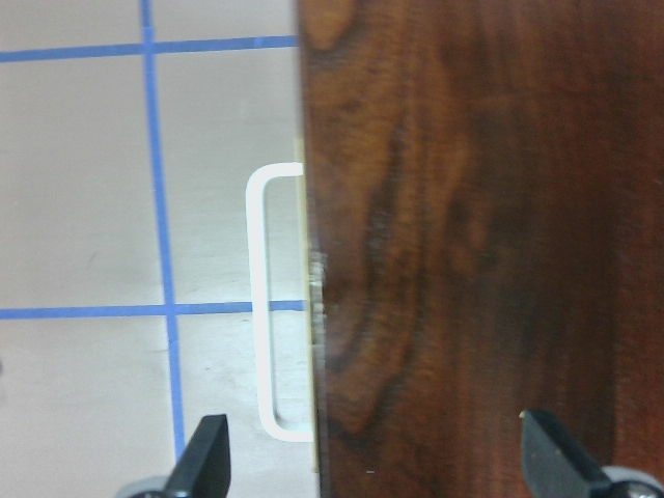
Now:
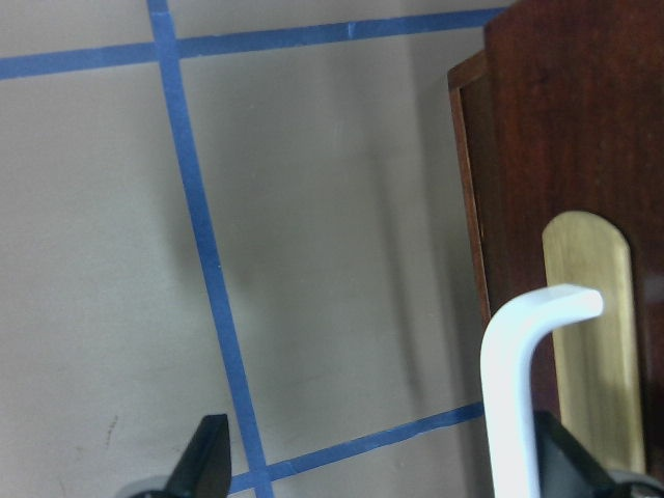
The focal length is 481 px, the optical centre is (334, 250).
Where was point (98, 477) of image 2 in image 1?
[81, 285]
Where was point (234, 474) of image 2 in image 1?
[154, 304]
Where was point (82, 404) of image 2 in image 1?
[79, 241]
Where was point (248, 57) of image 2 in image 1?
[193, 55]
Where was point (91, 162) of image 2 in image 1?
[101, 107]
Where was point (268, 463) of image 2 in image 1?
[176, 302]
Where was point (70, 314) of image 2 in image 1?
[79, 190]
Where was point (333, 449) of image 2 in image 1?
[216, 304]
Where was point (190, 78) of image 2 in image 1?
[159, 65]
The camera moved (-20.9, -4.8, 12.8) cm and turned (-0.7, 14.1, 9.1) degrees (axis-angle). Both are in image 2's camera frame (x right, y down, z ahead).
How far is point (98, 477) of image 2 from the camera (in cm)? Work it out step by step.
In image 1: (81, 285)
Lens distortion: small
Corrected for the turn = (81, 285) rotated by (0.7, -14.1, -9.1) degrees = (-85, 342)
Shift in x = -85 - 98 = -183 px
Pixels from centre = -85 - 334 = -419 px
Depth = (focal length * move right - pixels from centre * move ahead) / shift = (481 * (-20.9) - (-419) * 12.8) / (-183) = (-10052.9 - (-5363.2)) / (-183) = -4689.7 / (-183) = 25.6 cm
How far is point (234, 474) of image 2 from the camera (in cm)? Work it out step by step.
In image 1: (154, 304)
Lens distortion: small
Corrected for the turn = (154, 304) rotated by (0.7, -14.1, -9.1) degrees = (16, 347)
Shift in x = 16 - 234 = -218 px
Pixels from centre = 16 - 334 = -318 px
Depth = (focal length * move right - pixels from centre * move ahead) / shift = (481 * (-20.9) - (-318) * 12.8) / (-218) = (-10052.9 - (-4070.4)) / (-218) = -5982.5 / (-218) = 27.4 cm
